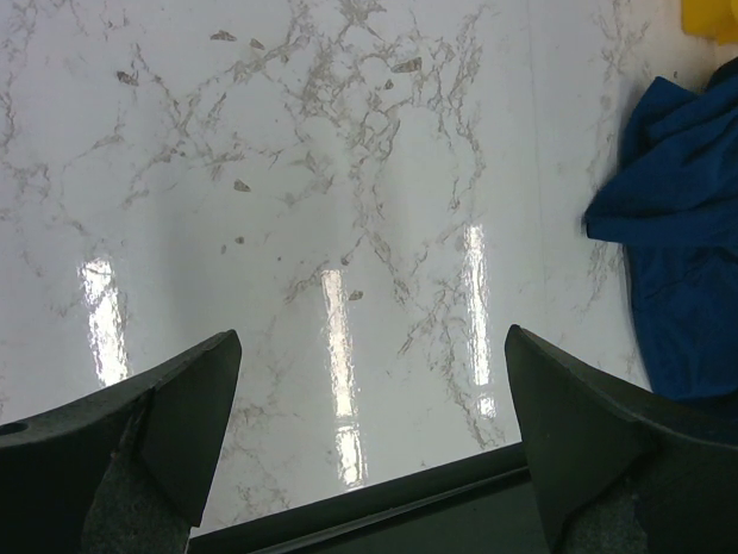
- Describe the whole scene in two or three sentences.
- A glossy white surface with grey-brown marble-like veining fills most of the view, with bright streaks of light reflected in it. A crumpled blue cloth lies at the right, and part of a yellow object shows in the top right corner. Two dark gripper fingers reach in from the bottom corners, with a dark edge running between them.
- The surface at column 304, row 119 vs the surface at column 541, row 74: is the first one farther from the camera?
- No.
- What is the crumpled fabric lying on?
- The white marble-patterned surface
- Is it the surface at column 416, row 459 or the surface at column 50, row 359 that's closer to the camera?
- The surface at column 50, row 359.
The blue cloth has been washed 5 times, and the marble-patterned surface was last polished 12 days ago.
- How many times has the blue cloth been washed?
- 5 times
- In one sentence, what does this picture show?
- It shows a shiny, marble-patterned white surface seen from above between two dark gripper fingers, with a blue cloth at the right and a bit of something yellow in the top right corner.
